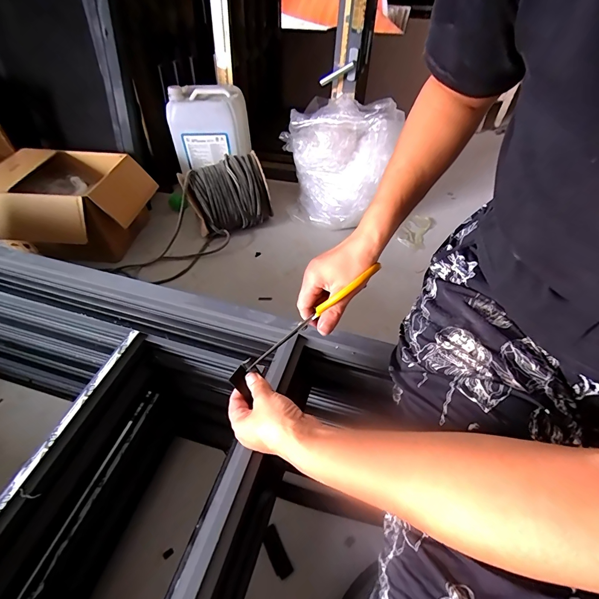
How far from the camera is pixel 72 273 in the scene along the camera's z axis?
2.056 feet

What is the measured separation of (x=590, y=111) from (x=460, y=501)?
0.730 ft

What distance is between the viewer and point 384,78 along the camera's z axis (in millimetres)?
1971

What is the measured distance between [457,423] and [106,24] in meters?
1.453

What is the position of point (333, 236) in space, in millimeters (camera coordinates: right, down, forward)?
(128, -236, 1262)

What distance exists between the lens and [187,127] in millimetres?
1258

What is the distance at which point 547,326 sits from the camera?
0.289 m

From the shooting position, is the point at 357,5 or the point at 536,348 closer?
the point at 536,348

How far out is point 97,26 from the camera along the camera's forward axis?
1066mm

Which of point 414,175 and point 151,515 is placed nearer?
point 414,175

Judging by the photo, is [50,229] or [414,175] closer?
[414,175]

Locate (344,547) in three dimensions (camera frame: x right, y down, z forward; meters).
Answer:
(0.087, 0.485, 0.654)

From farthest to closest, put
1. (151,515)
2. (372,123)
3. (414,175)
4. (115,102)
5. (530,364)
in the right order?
(115,102) > (372,123) > (151,515) > (414,175) > (530,364)

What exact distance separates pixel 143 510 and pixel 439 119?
84.6 cm

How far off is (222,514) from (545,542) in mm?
305

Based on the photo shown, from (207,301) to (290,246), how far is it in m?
0.763

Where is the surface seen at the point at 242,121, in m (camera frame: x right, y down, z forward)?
(-0.223, -0.697, 1.309)

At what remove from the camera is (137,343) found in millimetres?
610

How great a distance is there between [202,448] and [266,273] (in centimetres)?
62.9

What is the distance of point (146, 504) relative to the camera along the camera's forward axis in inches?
27.05

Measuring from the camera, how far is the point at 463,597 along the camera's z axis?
21.0cm

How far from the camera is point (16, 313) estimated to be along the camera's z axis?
0.714 meters

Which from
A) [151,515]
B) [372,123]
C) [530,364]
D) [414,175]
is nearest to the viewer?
[530,364]
